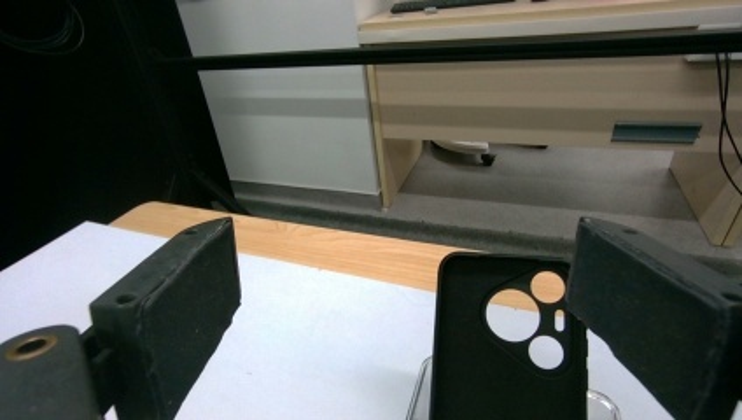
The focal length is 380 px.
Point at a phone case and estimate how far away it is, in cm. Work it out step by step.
Location: (508, 349)
Edges: (434, 336), (585, 336)
Size in the image = 585 - 434 = 151 px
Real size: about 7.9 cm
Distance = focal length * real size / size in the image = 380 * 7.9 / 151 = 19.9 cm
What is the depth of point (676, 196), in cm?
149.8
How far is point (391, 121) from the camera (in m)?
1.456
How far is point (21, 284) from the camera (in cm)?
45.3
